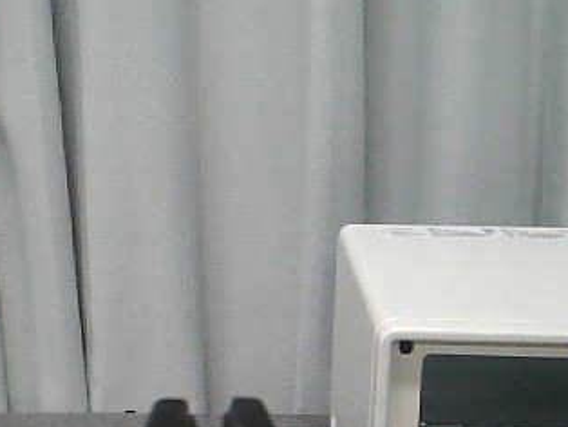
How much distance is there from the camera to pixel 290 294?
2.603ft

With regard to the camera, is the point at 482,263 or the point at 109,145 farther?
the point at 109,145

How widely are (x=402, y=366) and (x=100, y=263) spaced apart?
0.351 m

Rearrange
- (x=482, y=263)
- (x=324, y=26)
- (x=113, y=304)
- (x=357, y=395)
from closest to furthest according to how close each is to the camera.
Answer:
1. (x=357, y=395)
2. (x=482, y=263)
3. (x=324, y=26)
4. (x=113, y=304)

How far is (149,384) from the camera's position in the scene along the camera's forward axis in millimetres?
798

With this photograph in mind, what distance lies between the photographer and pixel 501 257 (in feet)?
1.974

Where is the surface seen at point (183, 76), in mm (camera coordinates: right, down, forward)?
(-83, -113, 735)

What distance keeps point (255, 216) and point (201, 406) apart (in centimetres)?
18.4

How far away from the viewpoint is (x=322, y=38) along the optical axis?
2.357 feet

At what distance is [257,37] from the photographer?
737 mm

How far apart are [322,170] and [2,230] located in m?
0.283

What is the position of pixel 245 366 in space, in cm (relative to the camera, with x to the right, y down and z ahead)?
(-3.6, 13.9, 81.3)

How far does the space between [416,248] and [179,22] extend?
0.271 m

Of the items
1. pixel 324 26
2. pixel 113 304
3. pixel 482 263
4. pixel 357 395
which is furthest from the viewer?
pixel 113 304

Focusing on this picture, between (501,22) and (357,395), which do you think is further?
(501,22)

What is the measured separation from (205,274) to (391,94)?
225 millimetres

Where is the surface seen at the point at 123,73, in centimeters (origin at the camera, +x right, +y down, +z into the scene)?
(-13.1, -11.5, 72.3)

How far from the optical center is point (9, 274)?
2.532ft

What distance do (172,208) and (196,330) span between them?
0.379 ft

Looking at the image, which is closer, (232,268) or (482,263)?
(482,263)

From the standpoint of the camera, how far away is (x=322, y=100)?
72.9 centimetres

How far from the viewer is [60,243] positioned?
75.5cm

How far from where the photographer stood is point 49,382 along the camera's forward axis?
789 millimetres
